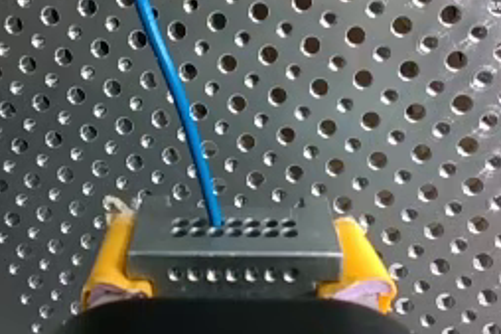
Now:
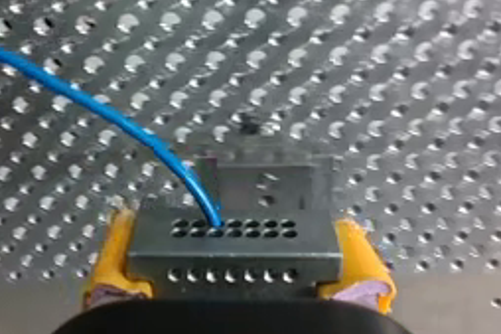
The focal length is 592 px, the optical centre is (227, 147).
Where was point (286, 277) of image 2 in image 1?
moved
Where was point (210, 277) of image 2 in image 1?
moved
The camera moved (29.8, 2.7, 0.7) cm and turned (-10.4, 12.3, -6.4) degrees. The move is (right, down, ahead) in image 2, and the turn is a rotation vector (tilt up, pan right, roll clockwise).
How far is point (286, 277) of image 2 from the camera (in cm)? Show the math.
Same point in image 1: it moved, so can't triangulate
Estimated depth ≈ 11.5 cm
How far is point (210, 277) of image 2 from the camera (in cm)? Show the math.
Same point in image 1: it moved, so can't triangulate
Estimated depth ≈ 11.4 cm
